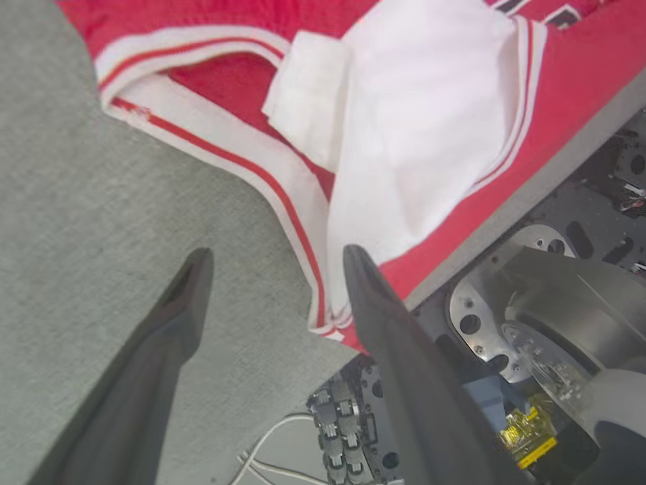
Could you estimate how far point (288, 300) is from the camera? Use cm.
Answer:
Roughly 16.9 cm.
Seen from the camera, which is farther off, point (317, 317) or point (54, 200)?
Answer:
Point (317, 317).
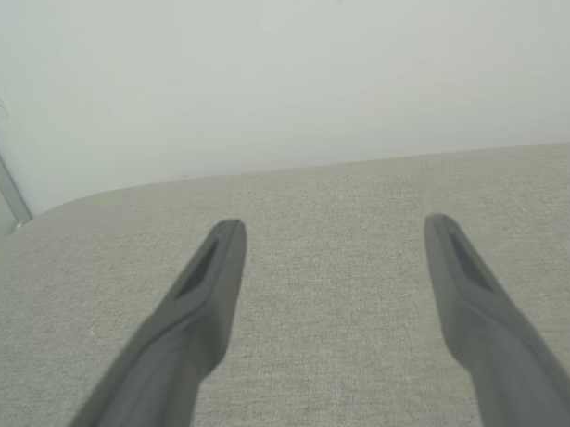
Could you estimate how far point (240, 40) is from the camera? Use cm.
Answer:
Roughly 62.5 cm.
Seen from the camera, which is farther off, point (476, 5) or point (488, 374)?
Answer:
Point (476, 5).
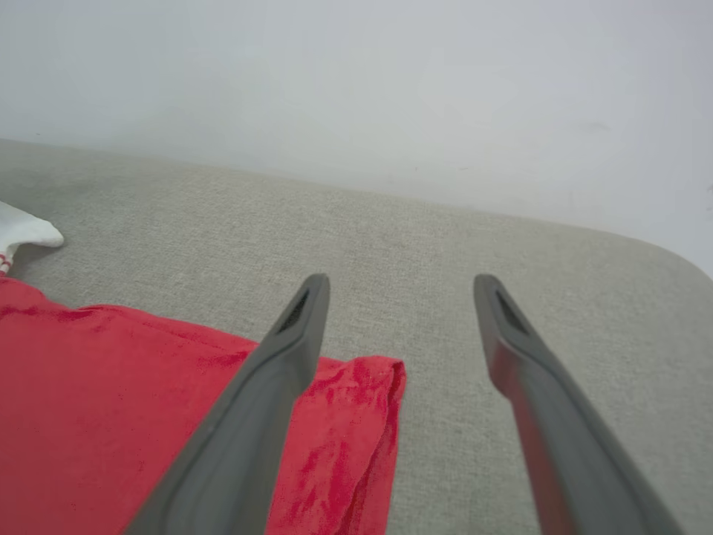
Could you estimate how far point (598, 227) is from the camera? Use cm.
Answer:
Roughly 52.9 cm.
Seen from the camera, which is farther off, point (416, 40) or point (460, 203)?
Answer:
Point (460, 203).
